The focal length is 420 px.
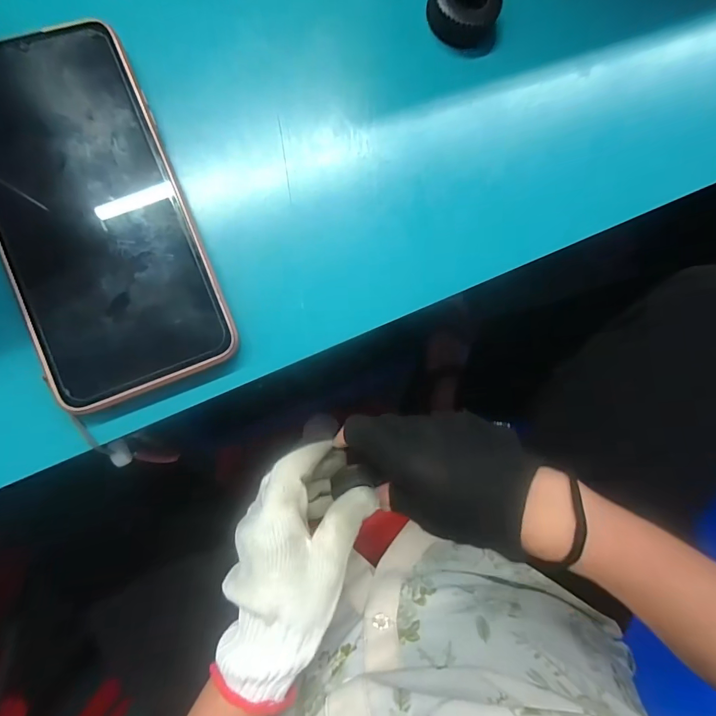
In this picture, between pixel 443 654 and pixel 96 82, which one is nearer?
pixel 96 82

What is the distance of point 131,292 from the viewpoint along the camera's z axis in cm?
18.1

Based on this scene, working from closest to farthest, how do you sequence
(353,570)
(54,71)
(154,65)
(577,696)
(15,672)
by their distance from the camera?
(54,71), (154,65), (577,696), (353,570), (15,672)

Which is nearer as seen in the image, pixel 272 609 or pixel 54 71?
pixel 54 71

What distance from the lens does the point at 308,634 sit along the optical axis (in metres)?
0.255

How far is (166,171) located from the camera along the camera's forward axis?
18.8 centimetres

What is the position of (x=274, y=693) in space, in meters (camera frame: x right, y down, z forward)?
(-0.049, 0.195, 0.251)

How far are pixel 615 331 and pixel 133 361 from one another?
356mm

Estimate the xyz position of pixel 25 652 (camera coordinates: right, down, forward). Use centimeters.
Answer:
(-32.9, 29.0, 42.2)

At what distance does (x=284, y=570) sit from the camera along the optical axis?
9.91 inches

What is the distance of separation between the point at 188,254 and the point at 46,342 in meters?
0.069

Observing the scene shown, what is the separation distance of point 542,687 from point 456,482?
156 millimetres

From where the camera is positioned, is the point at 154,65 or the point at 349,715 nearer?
the point at 154,65

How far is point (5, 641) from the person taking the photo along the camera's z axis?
41.0cm

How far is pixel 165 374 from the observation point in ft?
0.601

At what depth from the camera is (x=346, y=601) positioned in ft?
1.114

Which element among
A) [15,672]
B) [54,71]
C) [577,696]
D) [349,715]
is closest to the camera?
[54,71]

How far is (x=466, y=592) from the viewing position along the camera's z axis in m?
0.327

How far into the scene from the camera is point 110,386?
0.178m

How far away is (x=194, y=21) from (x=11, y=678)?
0.576 metres

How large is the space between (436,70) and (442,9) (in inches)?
1.11

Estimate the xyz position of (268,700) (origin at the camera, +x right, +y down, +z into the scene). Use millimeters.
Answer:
(-52, 198, 251)

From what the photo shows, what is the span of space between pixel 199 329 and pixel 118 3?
0.595 feet
